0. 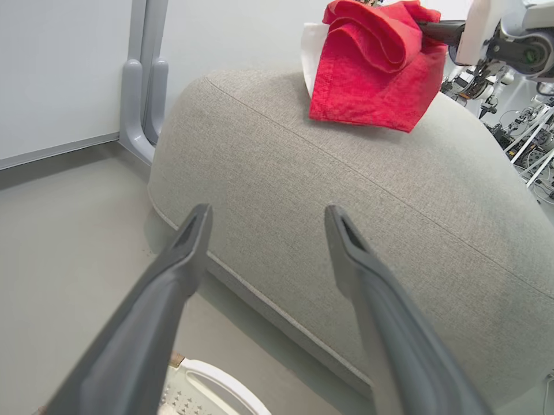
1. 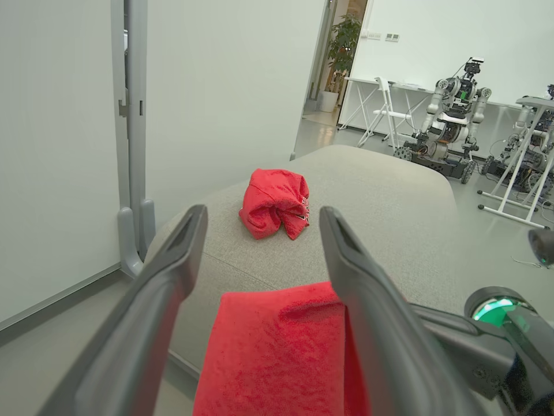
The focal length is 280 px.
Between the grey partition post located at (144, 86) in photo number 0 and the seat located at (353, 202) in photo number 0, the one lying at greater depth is the grey partition post.
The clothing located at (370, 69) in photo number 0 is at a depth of 29.6 cm.
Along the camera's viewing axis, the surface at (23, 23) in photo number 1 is 38.4 cm out.
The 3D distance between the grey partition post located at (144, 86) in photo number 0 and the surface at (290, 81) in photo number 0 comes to 37.7 cm.
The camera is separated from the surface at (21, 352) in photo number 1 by 53.4 cm.
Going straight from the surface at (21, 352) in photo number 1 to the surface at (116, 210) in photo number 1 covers 35.5 cm.
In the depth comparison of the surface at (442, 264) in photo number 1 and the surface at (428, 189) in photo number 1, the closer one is the surface at (442, 264) in photo number 1.
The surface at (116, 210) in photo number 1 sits 67.1 cm from the camera.
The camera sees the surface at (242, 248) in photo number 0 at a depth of 36.7 cm.
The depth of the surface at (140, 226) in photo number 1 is 75.3 cm.
